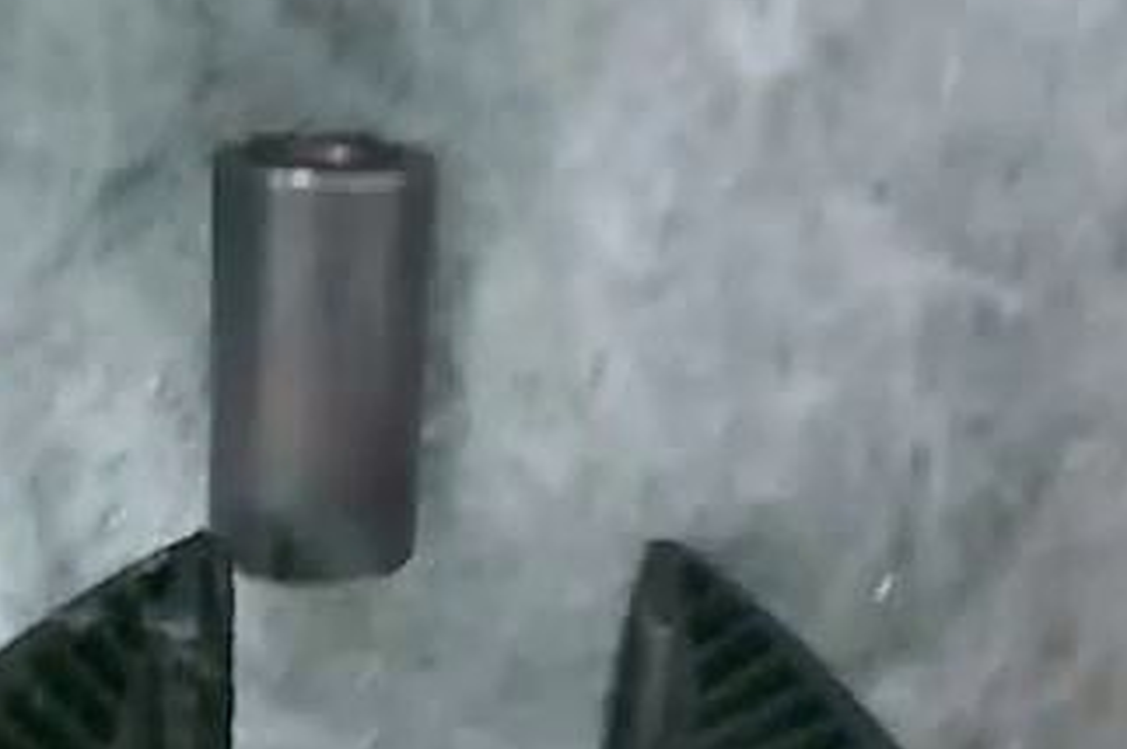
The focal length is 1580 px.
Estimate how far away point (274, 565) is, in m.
0.141
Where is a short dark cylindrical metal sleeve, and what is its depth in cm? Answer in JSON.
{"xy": [323, 355], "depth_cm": 13.5}
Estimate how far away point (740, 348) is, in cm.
15.5
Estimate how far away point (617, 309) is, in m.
0.152
